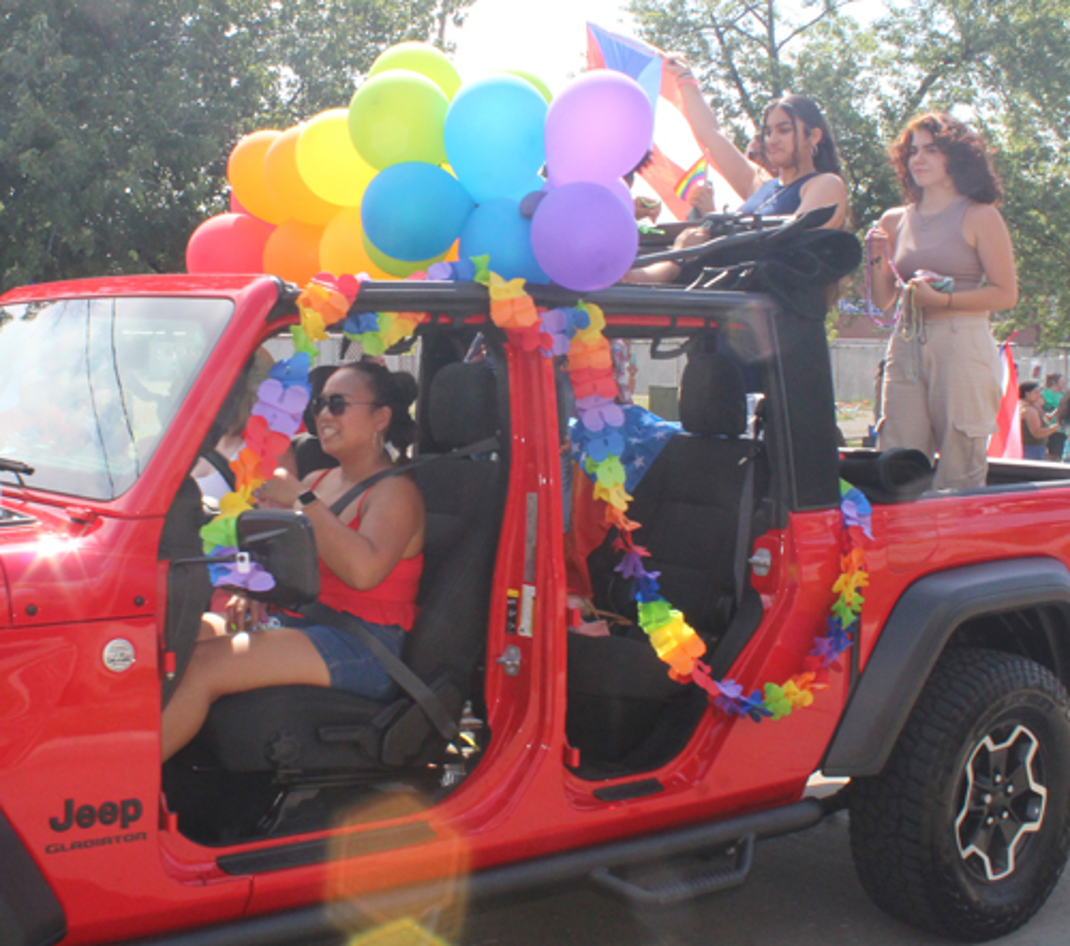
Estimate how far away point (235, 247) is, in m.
3.654
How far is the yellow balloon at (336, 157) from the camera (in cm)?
336.5
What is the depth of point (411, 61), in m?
3.471
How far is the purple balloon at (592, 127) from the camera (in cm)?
297.7
